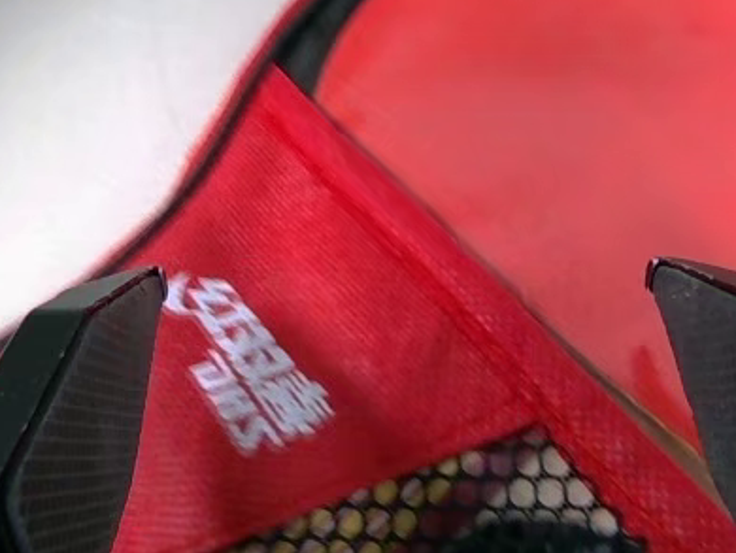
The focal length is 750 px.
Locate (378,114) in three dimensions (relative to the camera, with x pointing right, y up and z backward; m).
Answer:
(0.002, 0.035, -0.157)

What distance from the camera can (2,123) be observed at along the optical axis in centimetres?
18.0

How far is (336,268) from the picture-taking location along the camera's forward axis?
14.3 centimetres

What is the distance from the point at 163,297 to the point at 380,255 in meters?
0.049

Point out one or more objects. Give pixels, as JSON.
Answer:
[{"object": "table tennis paddle", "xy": [674, 57]}]

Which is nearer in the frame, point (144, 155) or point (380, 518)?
point (380, 518)

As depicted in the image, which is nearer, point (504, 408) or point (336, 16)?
point (504, 408)

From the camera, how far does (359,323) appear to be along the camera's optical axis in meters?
0.138

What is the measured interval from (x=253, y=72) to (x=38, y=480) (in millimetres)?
123

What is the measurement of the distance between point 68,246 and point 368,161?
70 millimetres

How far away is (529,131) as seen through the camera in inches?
5.87

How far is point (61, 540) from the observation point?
0.225 feet

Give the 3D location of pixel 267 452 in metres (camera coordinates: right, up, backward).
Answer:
(-0.018, -0.031, -0.133)

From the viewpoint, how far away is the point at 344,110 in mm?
160

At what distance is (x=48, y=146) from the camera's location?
175 mm

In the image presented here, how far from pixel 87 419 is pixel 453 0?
0.420ft

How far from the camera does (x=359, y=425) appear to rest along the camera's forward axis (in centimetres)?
13.2
